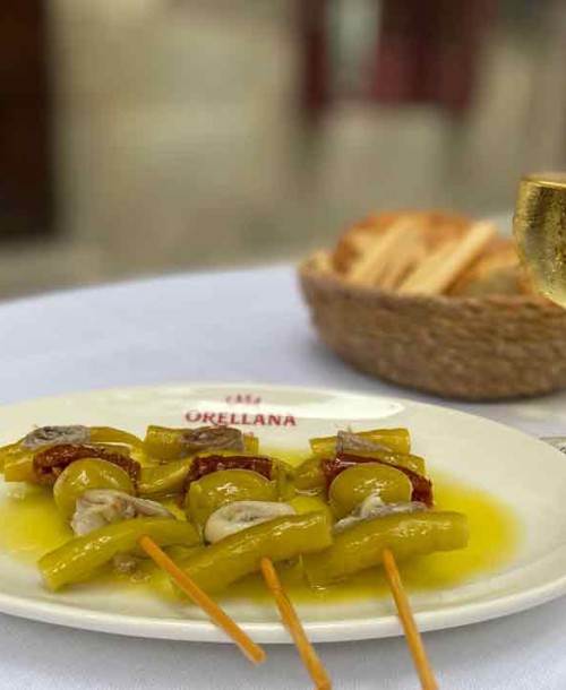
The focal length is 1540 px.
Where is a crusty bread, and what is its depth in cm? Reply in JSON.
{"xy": [384, 221], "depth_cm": 92.5}
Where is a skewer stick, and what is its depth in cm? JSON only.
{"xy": [204, 601], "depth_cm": 52.9}
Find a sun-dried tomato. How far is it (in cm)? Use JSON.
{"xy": [77, 453], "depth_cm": 63.0}
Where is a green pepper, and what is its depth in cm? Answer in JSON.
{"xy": [383, 537], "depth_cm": 56.2}
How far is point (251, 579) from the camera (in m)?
0.563
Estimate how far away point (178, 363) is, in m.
0.853
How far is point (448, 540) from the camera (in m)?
0.568
